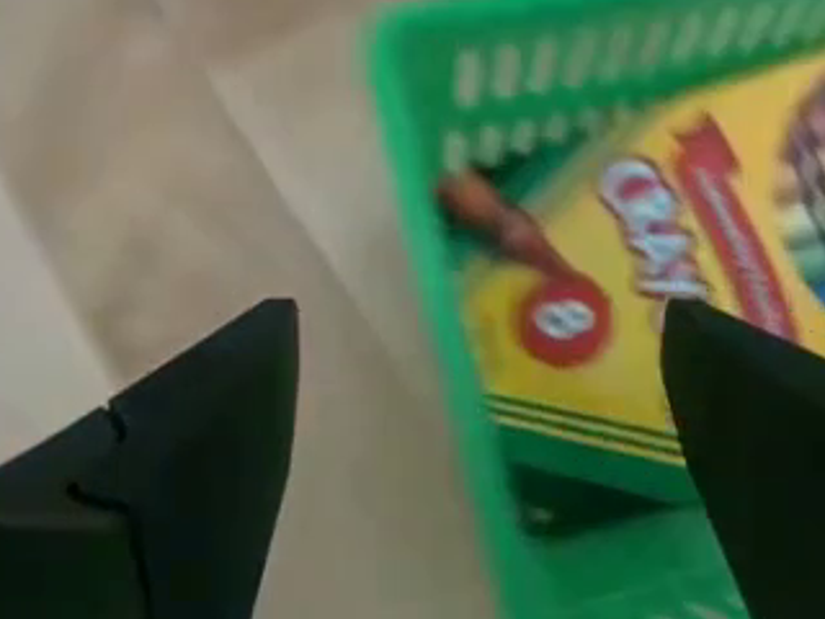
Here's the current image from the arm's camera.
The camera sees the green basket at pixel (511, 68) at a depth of 148 mm.
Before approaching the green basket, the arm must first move 6 mm to the right and 25 mm up.
